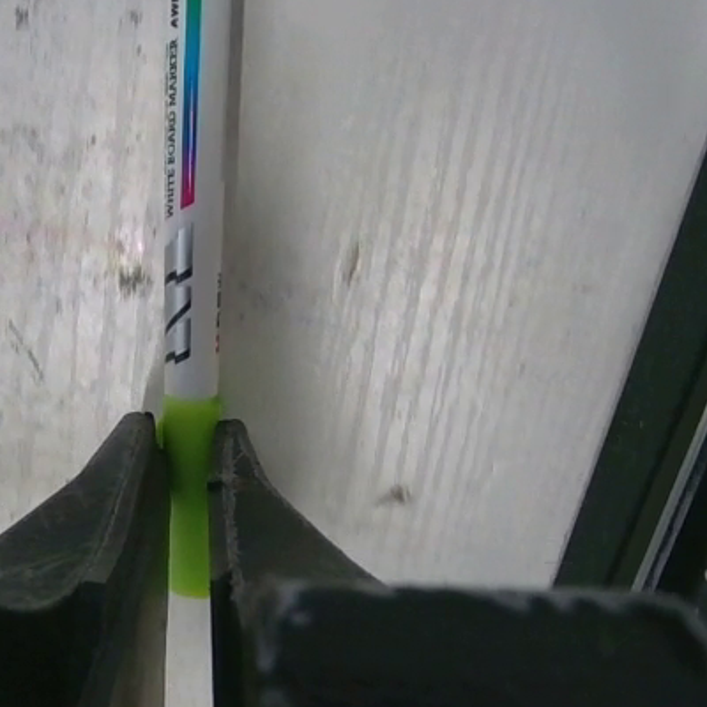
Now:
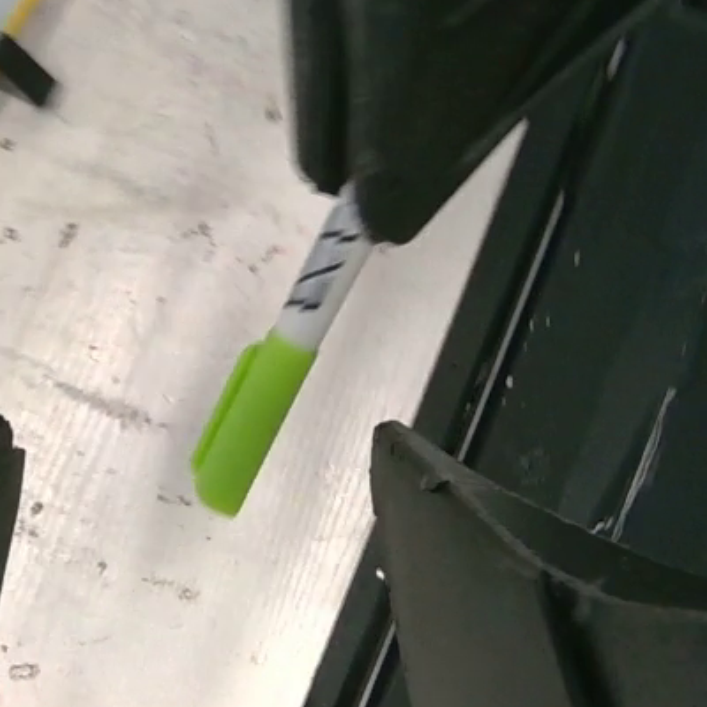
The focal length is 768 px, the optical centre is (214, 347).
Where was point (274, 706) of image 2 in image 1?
out of view
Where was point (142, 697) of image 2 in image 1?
out of view
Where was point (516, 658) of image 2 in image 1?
on the gripper
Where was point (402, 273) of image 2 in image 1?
[444, 527]
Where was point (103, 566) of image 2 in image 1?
out of view
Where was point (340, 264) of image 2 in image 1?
moved
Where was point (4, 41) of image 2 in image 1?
out of view
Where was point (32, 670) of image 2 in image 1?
out of view
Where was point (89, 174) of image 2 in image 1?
out of view
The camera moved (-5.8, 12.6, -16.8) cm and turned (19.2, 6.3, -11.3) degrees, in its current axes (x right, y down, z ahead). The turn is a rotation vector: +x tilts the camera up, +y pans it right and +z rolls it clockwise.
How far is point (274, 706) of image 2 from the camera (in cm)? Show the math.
In image 1: out of view, so can't triangulate
Estimated depth ≈ 30.4 cm
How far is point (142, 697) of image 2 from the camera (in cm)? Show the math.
In image 1: out of view, so can't triangulate
Estimated depth ≈ 30.4 cm
